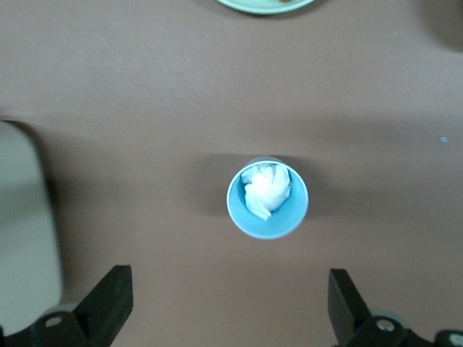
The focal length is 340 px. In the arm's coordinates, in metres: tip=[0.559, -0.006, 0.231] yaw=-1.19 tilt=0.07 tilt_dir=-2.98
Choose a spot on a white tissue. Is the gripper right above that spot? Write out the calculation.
White tissue: pixel (267, 180)
Spot straight below the gripper: (245, 190)
Gap right in the image ≈ 0.024 m
Gap up in the image ≈ 0.011 m
Image right, in the arm's axes = (cos(yaw), sin(yaw)) = (cos(-1.19), sin(-1.19)) = (0.372, -0.928)
Image up, in the arm's axes = (-sin(yaw), cos(yaw)) = (0.928, 0.372)
Move = gap right × image right + gap up × image up = 0.024 × (0.372, -0.928) + 0.011 × (0.928, 0.372) = (0.019, -0.018) m
New position = tip + move = (0.559, -0.006) + (0.019, -0.018) = (0.578, -0.024) m
Length of the move = √(0.019² + (-0.018)²) = 0.026 m
Lined up (within 0.02 m)? 0.026 ≥ 0.02, so no
